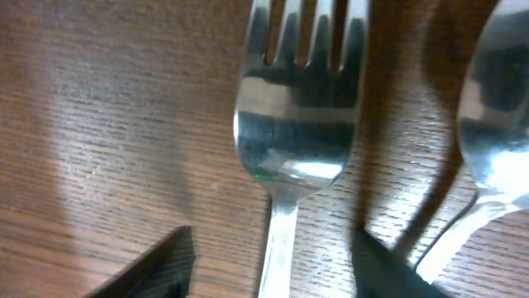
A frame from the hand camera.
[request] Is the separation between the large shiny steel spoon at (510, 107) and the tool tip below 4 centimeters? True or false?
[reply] false
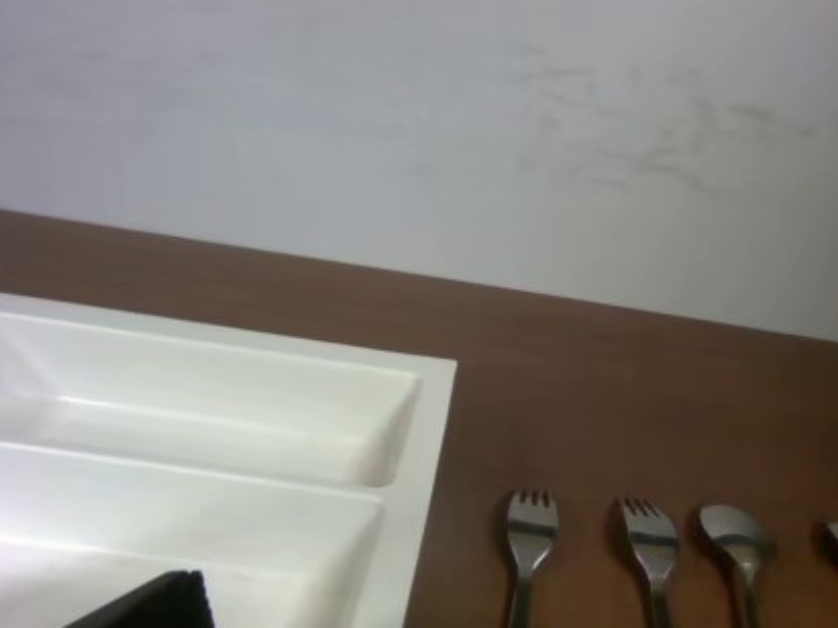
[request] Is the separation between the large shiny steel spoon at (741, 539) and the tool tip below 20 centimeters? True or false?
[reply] false
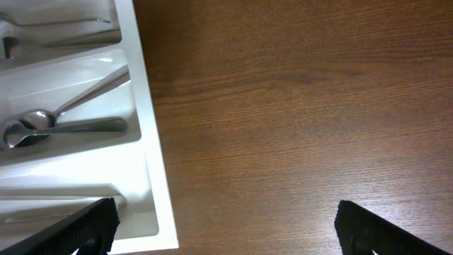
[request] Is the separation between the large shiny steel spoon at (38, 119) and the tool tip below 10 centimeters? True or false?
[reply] false
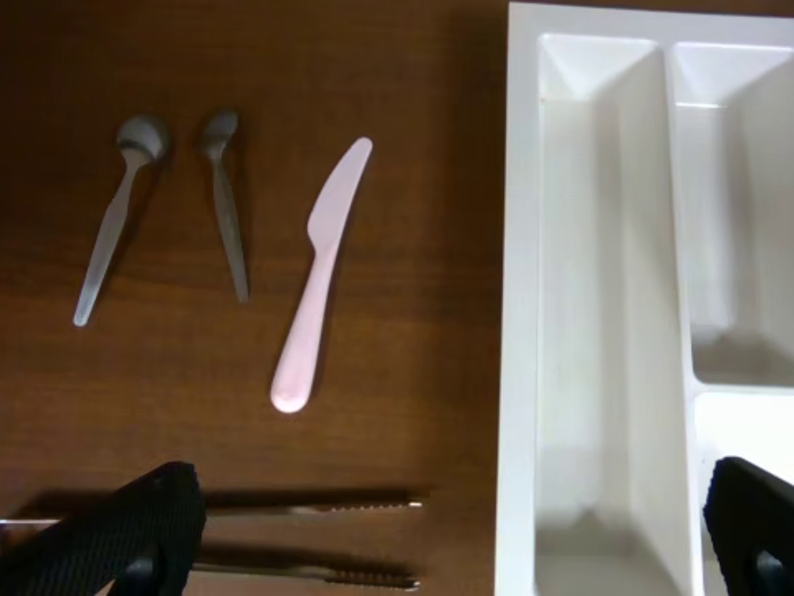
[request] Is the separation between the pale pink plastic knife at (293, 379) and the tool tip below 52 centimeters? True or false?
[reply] true
